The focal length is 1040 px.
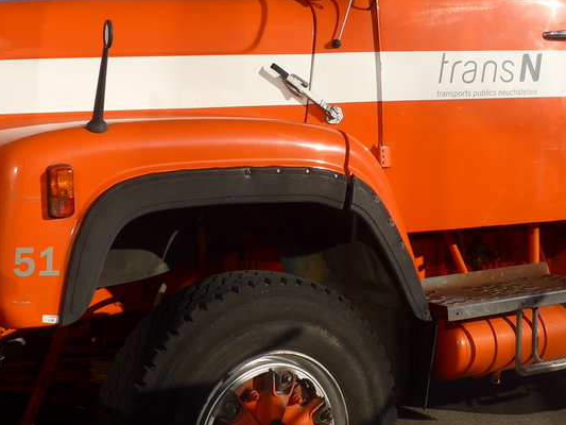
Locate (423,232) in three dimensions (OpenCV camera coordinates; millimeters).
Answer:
(583, 80, 4408)

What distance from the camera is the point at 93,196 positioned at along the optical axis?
10.4 feet

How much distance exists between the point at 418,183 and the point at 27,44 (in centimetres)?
166

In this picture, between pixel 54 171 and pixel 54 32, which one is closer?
pixel 54 171

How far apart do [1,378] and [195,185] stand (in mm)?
1283

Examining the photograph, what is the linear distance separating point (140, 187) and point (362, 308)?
1397 mm

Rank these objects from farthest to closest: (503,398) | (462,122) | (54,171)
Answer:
(503,398)
(462,122)
(54,171)

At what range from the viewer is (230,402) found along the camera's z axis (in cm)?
349

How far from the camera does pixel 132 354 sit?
3357mm

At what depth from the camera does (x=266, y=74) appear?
155 inches

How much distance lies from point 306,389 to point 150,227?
0.78 meters

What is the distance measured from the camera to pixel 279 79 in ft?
13.0

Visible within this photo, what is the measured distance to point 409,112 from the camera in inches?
167

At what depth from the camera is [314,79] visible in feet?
13.2

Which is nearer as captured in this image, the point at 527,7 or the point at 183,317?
the point at 183,317

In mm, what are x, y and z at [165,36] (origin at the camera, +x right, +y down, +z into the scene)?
(-437, -652, 3817)

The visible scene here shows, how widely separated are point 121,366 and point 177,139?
0.76 m

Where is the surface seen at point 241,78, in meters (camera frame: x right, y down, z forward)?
(-0.16, -0.50, 3.88)

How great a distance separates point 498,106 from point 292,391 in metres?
1.61

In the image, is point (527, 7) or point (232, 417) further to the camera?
point (527, 7)

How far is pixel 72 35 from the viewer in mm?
3709

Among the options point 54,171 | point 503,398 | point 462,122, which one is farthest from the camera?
point 503,398

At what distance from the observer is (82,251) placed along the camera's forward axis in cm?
313
